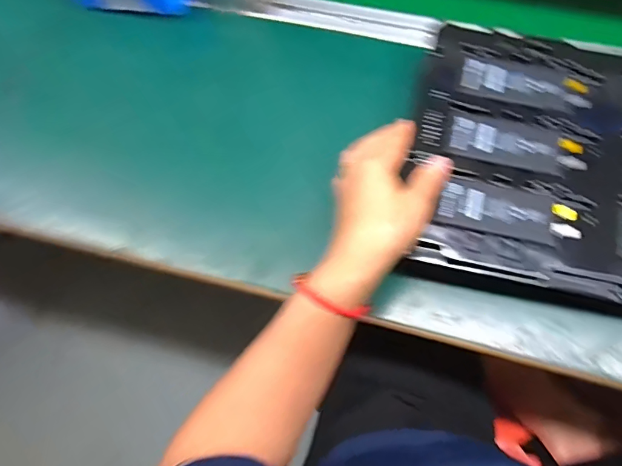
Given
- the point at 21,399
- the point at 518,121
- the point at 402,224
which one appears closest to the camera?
the point at 402,224

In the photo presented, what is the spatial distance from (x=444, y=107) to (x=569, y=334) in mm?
223

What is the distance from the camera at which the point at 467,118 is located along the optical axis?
39.4cm

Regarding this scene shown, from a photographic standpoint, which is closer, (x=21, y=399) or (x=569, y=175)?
(x=569, y=175)

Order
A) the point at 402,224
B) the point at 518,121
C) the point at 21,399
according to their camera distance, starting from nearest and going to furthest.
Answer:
the point at 402,224, the point at 518,121, the point at 21,399

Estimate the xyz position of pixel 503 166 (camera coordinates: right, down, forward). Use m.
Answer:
(0.166, -0.057, 0.378)

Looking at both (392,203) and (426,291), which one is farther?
(426,291)

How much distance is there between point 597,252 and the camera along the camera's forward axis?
1.131 ft

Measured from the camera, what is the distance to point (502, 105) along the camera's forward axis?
1.287 ft

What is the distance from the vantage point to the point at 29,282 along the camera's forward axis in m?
1.33

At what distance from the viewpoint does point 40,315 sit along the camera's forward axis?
1.40 m

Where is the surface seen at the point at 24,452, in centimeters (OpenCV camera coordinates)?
(-70.7, 55.3, 138.7)

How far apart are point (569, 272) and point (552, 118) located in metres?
0.13

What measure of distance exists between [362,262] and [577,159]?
0.21m

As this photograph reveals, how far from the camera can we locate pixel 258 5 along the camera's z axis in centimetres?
53.4

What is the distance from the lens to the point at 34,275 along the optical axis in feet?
4.38

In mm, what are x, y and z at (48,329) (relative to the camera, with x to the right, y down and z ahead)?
(-678, 250, 1422)

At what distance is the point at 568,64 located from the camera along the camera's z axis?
1.286ft

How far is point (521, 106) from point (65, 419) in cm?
148.3

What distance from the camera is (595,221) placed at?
0.35 metres

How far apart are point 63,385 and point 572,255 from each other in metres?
1.46

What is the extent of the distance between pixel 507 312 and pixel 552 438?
0.34 metres
